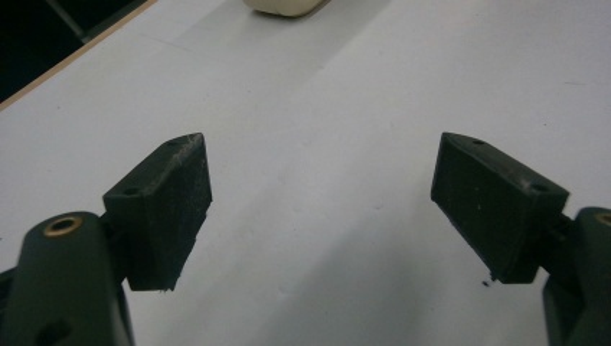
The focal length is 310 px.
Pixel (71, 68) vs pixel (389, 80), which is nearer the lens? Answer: pixel (389, 80)
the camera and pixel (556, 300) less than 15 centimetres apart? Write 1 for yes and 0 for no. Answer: 1
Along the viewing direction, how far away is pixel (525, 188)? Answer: approximately 7.0 centimetres
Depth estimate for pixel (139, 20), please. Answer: approximately 36.0 centimetres
